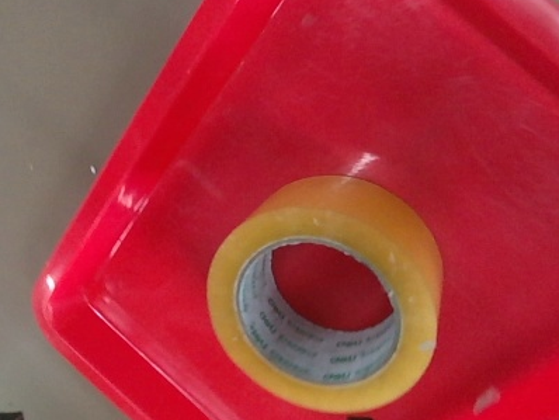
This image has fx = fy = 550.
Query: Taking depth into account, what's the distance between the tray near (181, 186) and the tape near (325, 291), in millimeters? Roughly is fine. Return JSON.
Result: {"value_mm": 103}
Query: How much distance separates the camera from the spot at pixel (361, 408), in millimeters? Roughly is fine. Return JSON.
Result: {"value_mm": 271}
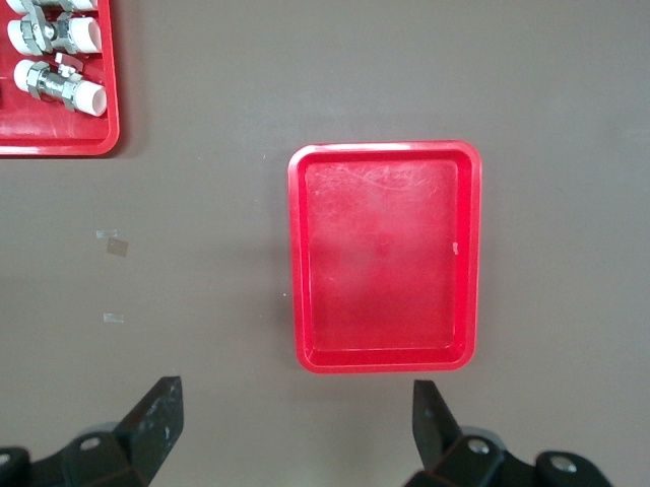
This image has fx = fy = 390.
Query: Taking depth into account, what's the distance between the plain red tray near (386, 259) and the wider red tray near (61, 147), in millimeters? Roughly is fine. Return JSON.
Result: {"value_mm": 485}
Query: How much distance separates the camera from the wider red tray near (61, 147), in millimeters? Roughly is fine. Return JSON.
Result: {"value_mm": 543}
